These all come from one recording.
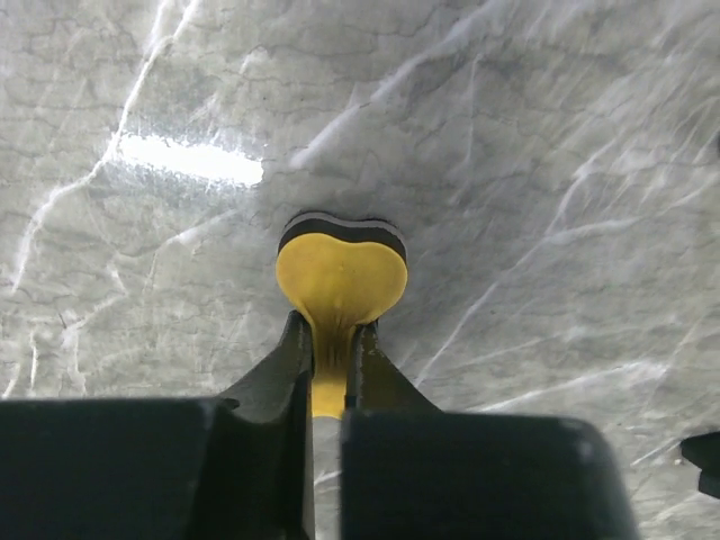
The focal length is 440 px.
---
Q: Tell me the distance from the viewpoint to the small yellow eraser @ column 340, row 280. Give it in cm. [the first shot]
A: 12.1
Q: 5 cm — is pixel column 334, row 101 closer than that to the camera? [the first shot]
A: No.
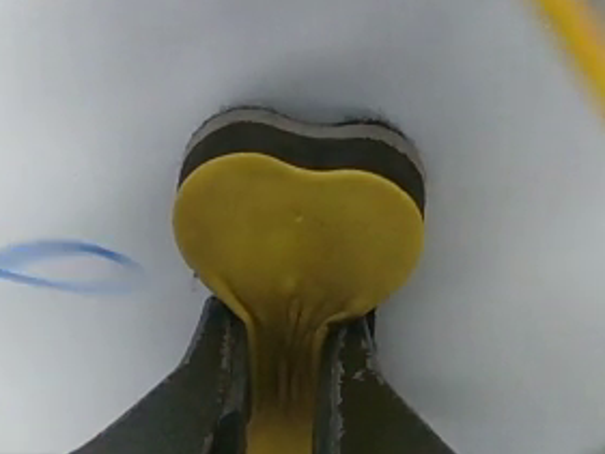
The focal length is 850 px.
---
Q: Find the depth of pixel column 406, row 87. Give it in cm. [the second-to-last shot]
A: 11.6
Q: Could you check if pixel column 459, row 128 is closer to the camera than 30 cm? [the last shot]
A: Yes.
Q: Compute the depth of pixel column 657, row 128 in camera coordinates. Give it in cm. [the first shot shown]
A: 12.5
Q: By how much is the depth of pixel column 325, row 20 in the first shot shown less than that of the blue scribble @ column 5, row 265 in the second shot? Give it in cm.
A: 5.8
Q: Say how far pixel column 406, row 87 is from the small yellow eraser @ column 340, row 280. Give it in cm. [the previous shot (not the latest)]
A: 5.4
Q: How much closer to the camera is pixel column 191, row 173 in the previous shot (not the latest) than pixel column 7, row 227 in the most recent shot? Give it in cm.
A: 3.5
